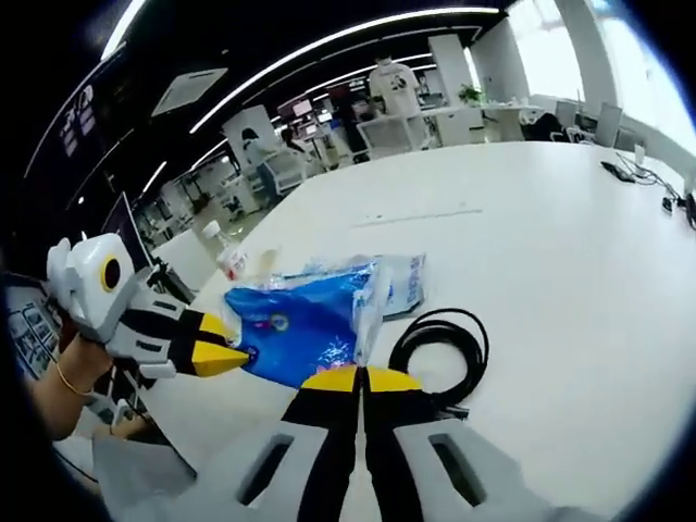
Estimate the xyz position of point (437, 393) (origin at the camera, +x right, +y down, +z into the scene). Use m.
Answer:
(0.076, 0.123, 0.186)

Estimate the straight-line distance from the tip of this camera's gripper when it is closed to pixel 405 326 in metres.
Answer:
0.162

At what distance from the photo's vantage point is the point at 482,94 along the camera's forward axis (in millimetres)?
2265

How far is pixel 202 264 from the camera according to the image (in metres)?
1.740

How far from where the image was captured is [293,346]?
16.9 cm

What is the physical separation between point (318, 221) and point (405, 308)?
1.385 ft

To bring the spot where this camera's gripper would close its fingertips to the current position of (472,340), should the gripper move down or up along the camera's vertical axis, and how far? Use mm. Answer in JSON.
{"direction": "down", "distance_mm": 28}

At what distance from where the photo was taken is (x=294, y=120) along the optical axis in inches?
116.88

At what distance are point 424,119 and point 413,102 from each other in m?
0.449

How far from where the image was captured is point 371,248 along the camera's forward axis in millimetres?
438

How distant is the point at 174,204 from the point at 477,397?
21.883 ft

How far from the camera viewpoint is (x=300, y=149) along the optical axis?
2636mm

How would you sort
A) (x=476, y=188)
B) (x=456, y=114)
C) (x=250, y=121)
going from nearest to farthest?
1. (x=476, y=188)
2. (x=456, y=114)
3. (x=250, y=121)

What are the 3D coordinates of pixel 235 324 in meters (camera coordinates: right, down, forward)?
(-0.106, 0.051, 0.172)

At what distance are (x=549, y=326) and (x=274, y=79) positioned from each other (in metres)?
6.210

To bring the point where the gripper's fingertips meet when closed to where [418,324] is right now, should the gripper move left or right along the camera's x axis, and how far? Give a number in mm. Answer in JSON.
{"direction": "right", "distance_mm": 61}

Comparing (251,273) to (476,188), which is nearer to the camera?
(251,273)

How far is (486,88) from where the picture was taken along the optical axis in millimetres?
3685

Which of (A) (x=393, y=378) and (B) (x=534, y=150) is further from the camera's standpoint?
(B) (x=534, y=150)

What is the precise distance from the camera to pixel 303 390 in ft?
0.256

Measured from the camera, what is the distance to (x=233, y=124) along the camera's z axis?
180.28 inches

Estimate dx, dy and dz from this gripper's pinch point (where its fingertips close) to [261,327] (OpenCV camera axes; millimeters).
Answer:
(-92, -3, 47)

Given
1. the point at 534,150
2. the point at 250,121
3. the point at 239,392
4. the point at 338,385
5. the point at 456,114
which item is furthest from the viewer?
the point at 250,121

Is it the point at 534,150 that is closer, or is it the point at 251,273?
the point at 251,273

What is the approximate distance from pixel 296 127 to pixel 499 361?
3856 mm

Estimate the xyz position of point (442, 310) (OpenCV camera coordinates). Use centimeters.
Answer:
(9.4, 5.1, 24.3)

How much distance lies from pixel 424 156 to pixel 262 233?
68.5 centimetres
